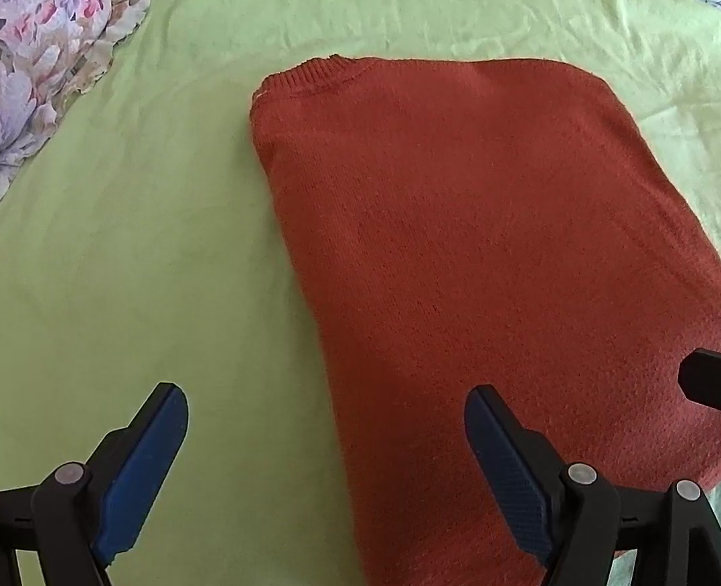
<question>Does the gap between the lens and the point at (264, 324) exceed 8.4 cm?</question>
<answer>Yes</answer>
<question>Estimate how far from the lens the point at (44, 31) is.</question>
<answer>26.1 cm</answer>
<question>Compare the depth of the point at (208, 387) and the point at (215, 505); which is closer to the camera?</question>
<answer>The point at (215, 505)</answer>
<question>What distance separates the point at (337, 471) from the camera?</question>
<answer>17.0 cm</answer>
